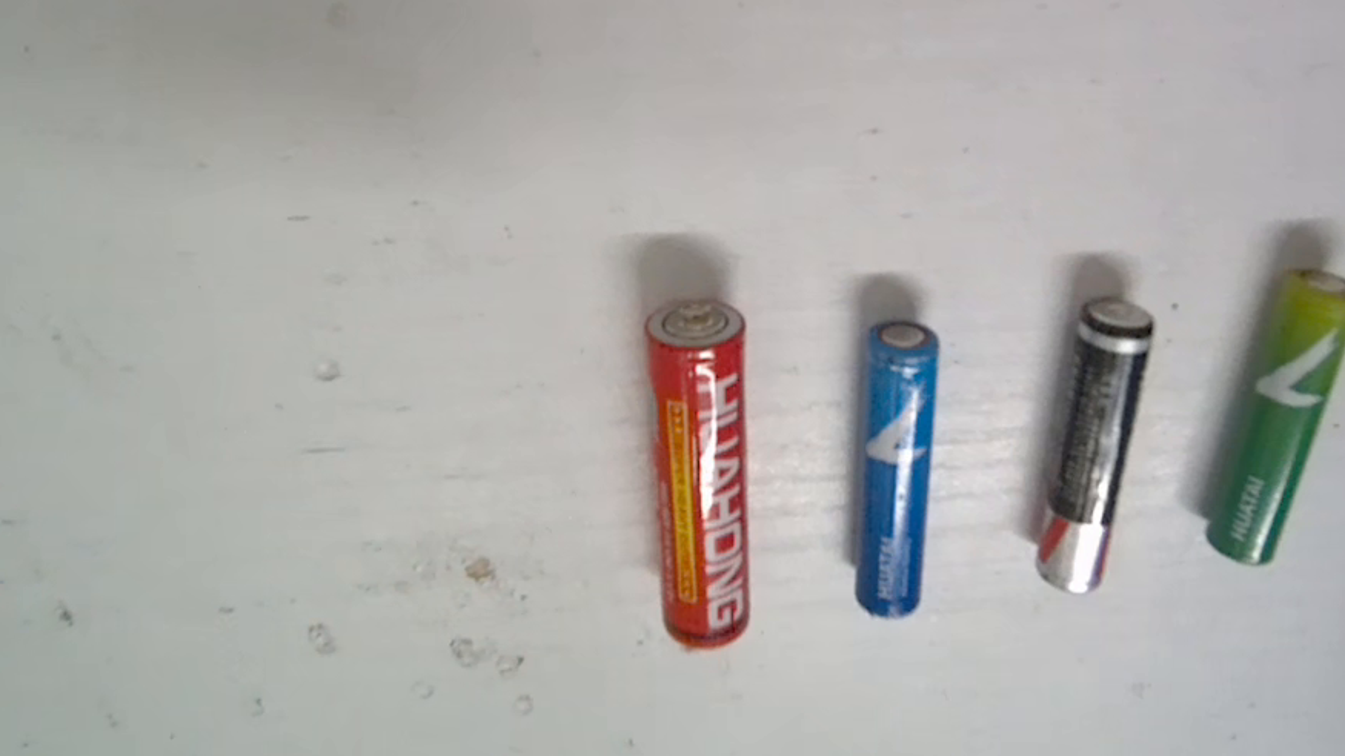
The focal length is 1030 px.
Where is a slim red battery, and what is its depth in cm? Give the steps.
Position in the image: (698, 329)
Endpoints: (694, 300), (702, 645)
Span in pixels = √((702 − 694)² + (645 − 300)²) = 345 px
Physical span ≈ 4.8 cm
Distance from the camera = focal length × physical span / span in pixels = 1030 × 4.8 / 345 = 14.3 cm
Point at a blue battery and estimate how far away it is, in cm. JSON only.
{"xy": [903, 349], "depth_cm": 14.1}
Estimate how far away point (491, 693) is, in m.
0.167
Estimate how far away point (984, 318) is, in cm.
14.8
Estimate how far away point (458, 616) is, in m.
0.160
